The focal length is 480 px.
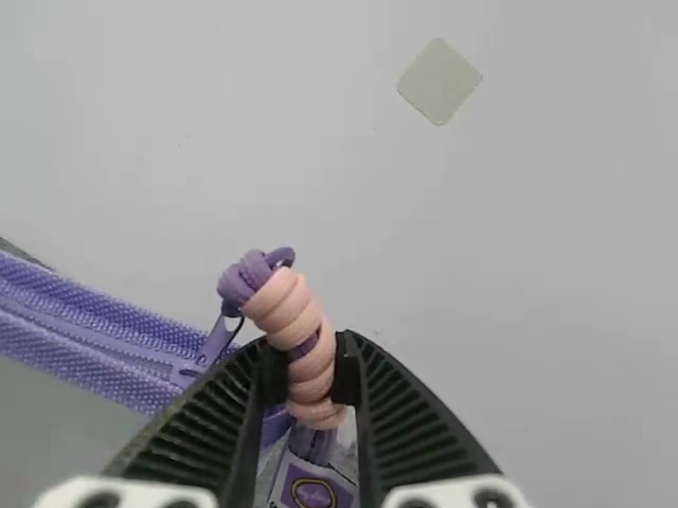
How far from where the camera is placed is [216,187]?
0.444m

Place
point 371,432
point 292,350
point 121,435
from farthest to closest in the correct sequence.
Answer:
point 121,435 → point 292,350 → point 371,432

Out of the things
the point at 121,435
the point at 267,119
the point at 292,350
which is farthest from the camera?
the point at 267,119

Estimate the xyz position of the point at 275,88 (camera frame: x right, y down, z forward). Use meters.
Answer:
(-0.065, -0.148, 0.424)

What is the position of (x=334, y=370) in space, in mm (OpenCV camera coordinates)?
(-4, 29, 119)

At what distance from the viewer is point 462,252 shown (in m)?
0.450

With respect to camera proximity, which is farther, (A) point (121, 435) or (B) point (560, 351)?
(B) point (560, 351)

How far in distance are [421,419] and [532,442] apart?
0.460 meters

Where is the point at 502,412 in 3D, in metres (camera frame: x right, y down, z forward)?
(0.155, 0.159, 0.483)

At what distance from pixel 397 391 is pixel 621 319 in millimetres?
434

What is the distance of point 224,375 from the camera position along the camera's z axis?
0.107 meters

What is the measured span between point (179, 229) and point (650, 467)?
530 mm

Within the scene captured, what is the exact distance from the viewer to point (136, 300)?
1.550ft

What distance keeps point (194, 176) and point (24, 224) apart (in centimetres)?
17.3

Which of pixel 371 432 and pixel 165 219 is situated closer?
pixel 371 432

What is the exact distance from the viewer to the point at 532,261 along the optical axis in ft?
1.472

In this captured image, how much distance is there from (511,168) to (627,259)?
14.0cm

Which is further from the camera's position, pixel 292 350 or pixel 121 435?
pixel 121 435

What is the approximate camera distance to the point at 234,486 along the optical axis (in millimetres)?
83

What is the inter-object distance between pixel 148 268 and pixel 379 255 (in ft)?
0.735

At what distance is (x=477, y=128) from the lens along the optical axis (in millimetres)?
427

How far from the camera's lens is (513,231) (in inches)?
17.48

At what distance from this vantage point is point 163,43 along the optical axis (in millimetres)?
418
